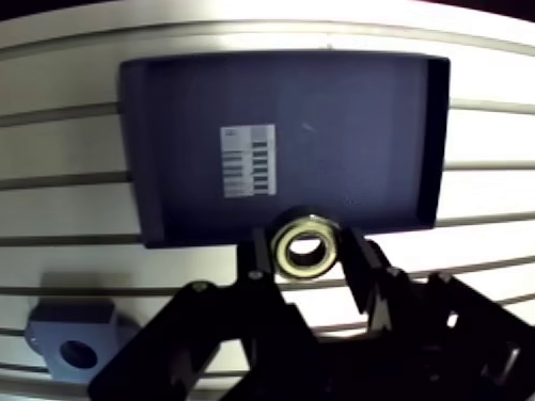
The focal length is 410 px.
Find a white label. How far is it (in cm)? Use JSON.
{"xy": [247, 160], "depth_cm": 27.6}
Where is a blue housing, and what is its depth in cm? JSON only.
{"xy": [73, 340], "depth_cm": 32.0}
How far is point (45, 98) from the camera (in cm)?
25.9
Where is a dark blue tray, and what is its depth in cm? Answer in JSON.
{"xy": [181, 128], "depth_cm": 26.6}
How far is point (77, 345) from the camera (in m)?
0.32
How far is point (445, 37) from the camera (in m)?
0.25
